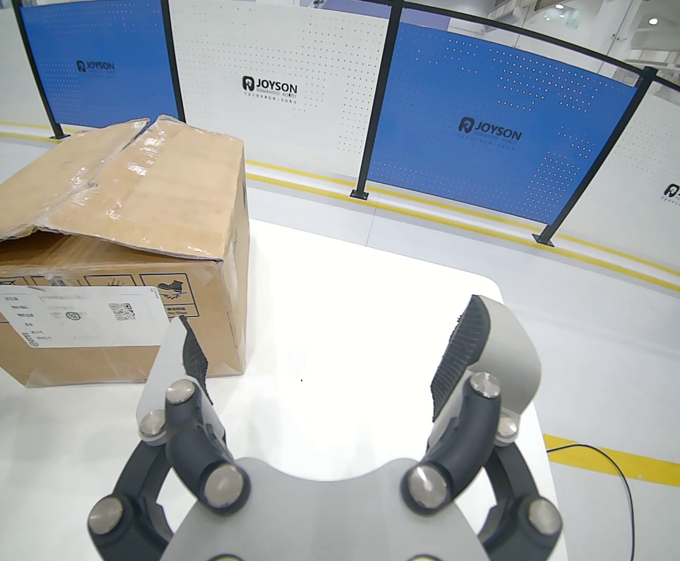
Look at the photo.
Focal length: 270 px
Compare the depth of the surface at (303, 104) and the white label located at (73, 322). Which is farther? The surface at (303, 104) is further away.
